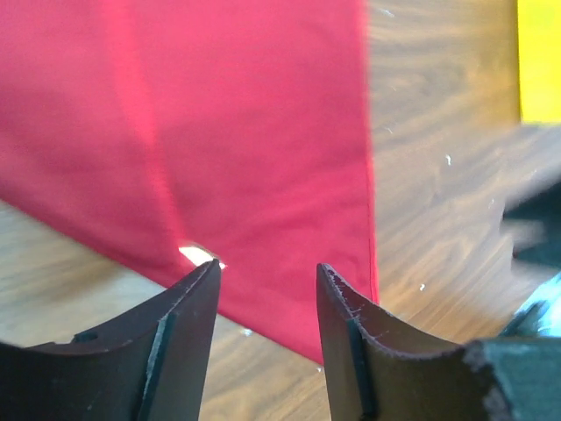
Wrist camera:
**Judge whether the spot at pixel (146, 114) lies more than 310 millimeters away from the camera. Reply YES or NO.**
NO.

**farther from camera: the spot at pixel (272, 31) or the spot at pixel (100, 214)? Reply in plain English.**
The spot at pixel (272, 31) lies farther out.

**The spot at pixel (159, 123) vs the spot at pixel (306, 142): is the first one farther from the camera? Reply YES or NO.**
NO.

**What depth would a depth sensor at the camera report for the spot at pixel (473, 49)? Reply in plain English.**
Depth: 373 millimeters.

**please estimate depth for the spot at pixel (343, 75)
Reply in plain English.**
Depth: 271 millimeters.

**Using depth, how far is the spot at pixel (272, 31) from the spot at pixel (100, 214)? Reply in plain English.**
I get 161 millimeters.

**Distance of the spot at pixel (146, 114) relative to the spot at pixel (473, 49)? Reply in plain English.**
Looks like 360 millimeters.

